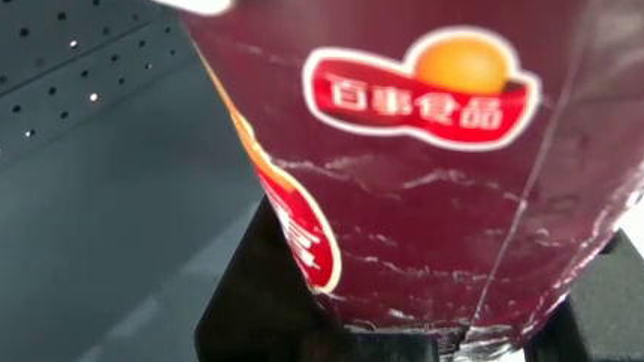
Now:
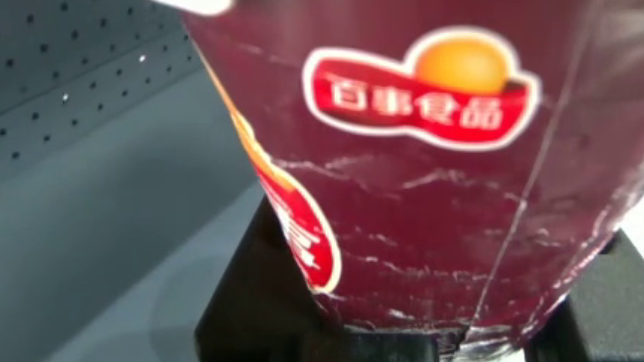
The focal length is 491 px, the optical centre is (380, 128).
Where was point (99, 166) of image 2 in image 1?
[120, 149]
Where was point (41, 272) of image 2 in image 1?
[61, 269]
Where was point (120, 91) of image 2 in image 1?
[140, 66]
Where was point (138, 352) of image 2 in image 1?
[168, 361]
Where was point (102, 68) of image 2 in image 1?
[122, 40]
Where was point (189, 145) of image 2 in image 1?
[215, 128]
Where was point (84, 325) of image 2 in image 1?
[109, 329]
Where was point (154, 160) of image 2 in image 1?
[179, 144]
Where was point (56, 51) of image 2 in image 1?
[73, 22]
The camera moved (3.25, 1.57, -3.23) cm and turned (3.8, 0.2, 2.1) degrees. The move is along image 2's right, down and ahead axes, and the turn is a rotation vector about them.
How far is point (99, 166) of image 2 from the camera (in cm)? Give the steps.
Match in image 1: (120, 149)
Lens distortion: small
Without the rotation = (120, 149) rotated by (-3.8, -0.2, -2.1) degrees = (118, 191)
Parallax in y = 191 - 166 = 25 px
Pixels from centre = 191 - 128 = 63 px
Depth = (focal length × move down - pixels from centre × move ahead) / parallax = (491 × 1.57 - 63 × (-3.23)) / 25 = (770.87 - (-203.49)) / 25 = 974.36 / 25 = 39.0 cm
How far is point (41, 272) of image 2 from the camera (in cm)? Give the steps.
Match in image 1: (61, 269)
Lens distortion: small
Without the rotation = (61, 269) rotated by (-3.8, -0.2, -2.1) degrees = (57, 317)
Parallax in y = 317 - 272 = 45 px
Pixels from centre = 317 - 128 = 189 px
Depth = (focal length × move down - pixels from centre × move ahead) / parallax = (491 × 1.57 - 189 × (-3.23)) / 45 = (770.87 - (-610.47)) / 45 = 1381.34 / 45 = 30.7 cm
